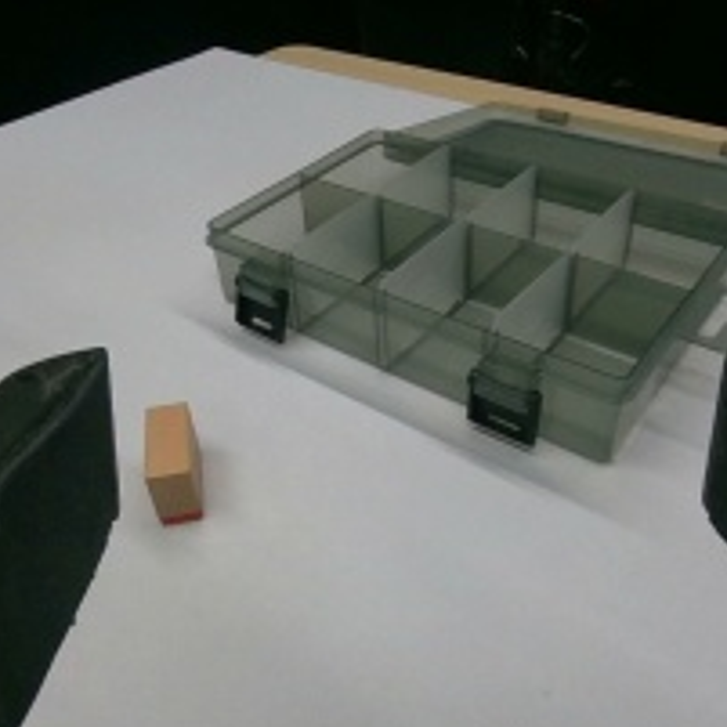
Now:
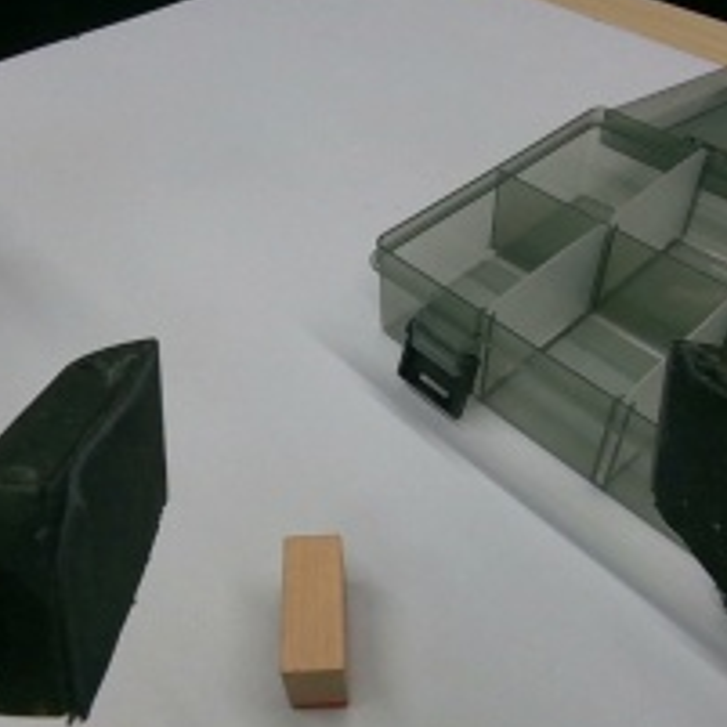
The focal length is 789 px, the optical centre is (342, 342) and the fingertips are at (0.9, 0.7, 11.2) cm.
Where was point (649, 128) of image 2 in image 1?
[419, 141]
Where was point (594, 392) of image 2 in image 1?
[361, 289]
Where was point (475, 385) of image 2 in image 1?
[290, 315]
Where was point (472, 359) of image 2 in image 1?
[282, 292]
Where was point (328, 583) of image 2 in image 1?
[179, 428]
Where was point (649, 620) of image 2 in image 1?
[426, 443]
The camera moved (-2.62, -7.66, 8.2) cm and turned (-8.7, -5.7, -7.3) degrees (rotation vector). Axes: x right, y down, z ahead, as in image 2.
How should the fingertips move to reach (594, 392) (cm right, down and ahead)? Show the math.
Same point in image 1: (361, 289)
Lens distortion: small
Corrected for the turn = (361, 289) rotated by (8.7, 5.7, 7.3) degrees = (456, 174)
Shift in y = 174 - 392 = -218 px
Pixels from centre = 174 - 342 = -168 px
Depth = (focal length × move down - pixels from centre × move ahead) / shift = (789 × (-7.66) - (-168) × 8.2) / (-218) = (-6043.74 - (-1377.6)) / (-218) = -4666.14 / (-218) = 21.4 cm
Right of the camera = (x - centre x) × depth / focal length = (594 - 342) × 21.4 / 789 = 6.8 cm
Down from the camera = (y - centre y) × depth / focal length = (392 - 342) × 21.4 / 789 = 1.4 cm
From the fingertips = (right, down, depth) - fingertips = (6.8, 1.4, 21.4) - (0.9, 0.7, 11.2) = (5.9, 0.7, 10.2) cm
Between the fingers? no
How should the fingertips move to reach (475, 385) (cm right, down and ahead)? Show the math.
Same point in image 1: (290, 315)
Lens distortion: small
Corrected for the turn = (290, 315) rotated by (8.7, 5.7, 7.3) degrees = (380, 192)
Shift in y = 192 - 385 = -193 px
Pixels from centre = 192 - 342 = -150 px
Depth = (focal length × move down - pixels from centre × move ahead) / shift = (789 × (-7.66) - (-150) × 8.2) / (-193) = (-6043.74 - (-1230)) / (-193) = -4813.74 / (-193) = 24.9 cm
Right of the camera = (x - centre x) × depth / focal length = (475 - 342) × 24.9 / 789 = 4.2 cm
Down from the camera = (y - centre y) × depth / focal length = (385 - 342) × 24.9 / 789 = 1.4 cm
From the fingertips = (right, down, depth) - fingertips = (4.2, 1.4, 24.9) - (0.9, 0.7, 11.2) = (3.3, 0.7, 13.7) cm
Between the fingers? no
